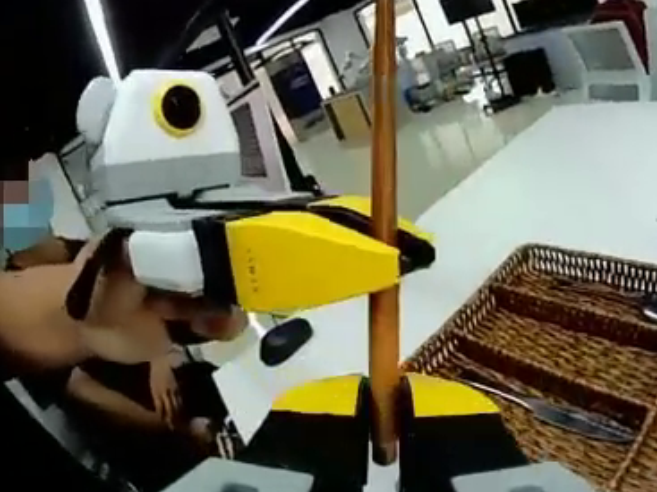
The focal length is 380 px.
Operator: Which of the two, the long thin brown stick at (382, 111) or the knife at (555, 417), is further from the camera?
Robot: The knife.
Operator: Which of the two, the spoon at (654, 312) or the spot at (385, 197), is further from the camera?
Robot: The spoon at (654, 312).
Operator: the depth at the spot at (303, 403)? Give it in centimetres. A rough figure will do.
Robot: About 10 centimetres.
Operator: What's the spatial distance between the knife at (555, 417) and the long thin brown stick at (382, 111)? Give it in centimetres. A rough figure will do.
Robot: About 33 centimetres.
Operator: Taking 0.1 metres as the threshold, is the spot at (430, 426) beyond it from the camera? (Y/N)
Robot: N.
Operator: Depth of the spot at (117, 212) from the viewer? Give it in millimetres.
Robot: About 144 millimetres.
